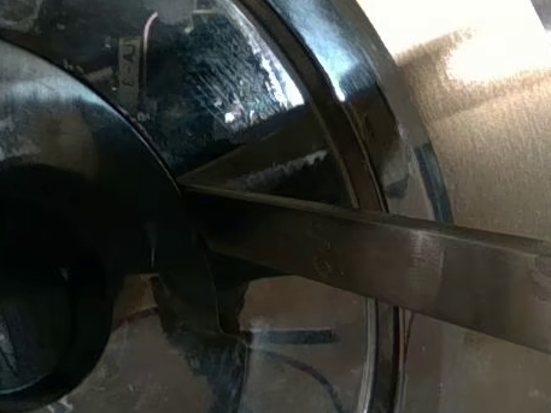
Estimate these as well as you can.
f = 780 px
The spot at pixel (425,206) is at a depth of 0.162m.
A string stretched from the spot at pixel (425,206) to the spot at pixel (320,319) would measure 0.032m.
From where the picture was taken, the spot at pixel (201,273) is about 0.152m away.
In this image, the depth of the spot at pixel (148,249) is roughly 0.150m.
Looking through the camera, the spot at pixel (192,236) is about 0.151m away.
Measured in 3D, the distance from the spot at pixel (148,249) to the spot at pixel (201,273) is 0.011m.
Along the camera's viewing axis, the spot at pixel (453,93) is 0.161m out.
